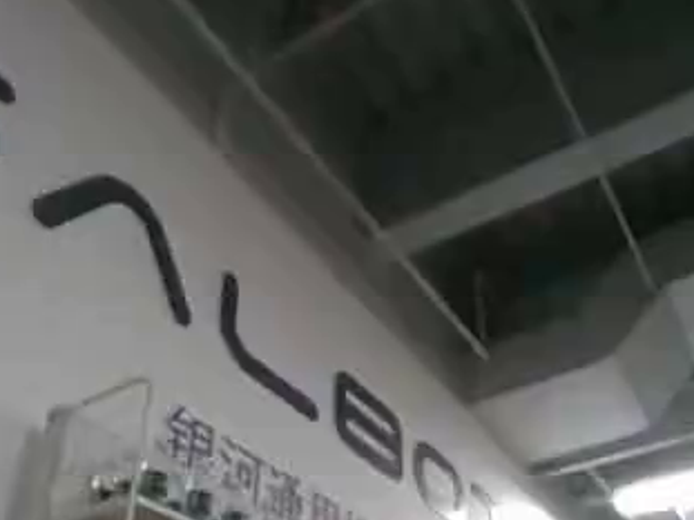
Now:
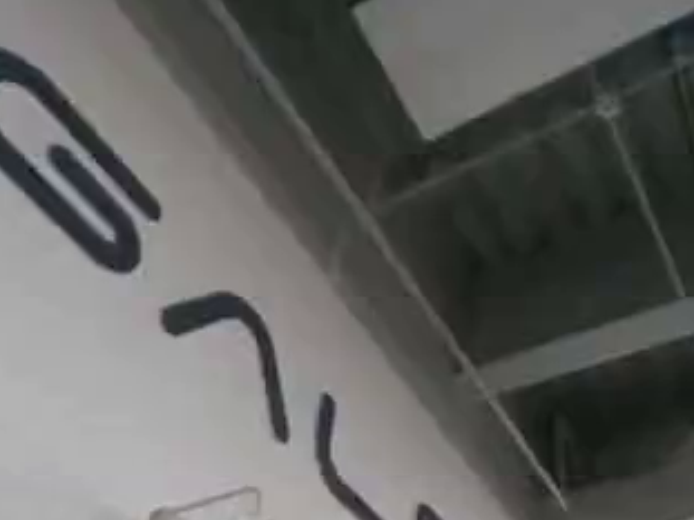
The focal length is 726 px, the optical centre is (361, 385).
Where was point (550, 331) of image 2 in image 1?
[456, 185]
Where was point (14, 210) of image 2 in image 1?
out of view
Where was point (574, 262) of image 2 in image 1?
[476, 110]
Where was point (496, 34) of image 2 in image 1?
out of view
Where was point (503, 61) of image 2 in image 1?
out of view
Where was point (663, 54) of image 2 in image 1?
out of view
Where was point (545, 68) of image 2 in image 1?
out of view
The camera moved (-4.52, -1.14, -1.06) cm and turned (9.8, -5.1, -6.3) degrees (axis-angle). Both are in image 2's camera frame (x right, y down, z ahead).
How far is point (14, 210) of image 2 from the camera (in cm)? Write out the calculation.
Match in image 1: out of view, so can't triangulate
Depth ≈ 85.7 cm
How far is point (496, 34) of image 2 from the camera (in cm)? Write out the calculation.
Match in image 1: out of view, so can't triangulate
Depth ≈ 136.4 cm
